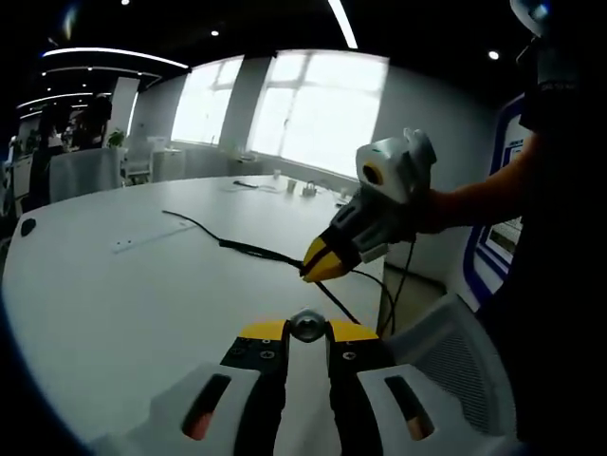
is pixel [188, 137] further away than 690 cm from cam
No.
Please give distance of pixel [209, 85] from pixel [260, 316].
Close to 449.0 cm.
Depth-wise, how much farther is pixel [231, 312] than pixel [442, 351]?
Looks like 11.5 cm.
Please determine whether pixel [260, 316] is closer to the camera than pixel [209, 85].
Yes.
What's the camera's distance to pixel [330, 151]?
About 244.8 cm from the camera.
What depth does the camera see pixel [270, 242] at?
61.8 cm from the camera.
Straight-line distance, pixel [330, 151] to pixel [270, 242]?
~215.3 cm
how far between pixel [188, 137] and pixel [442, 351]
Approximately 472.4 cm.
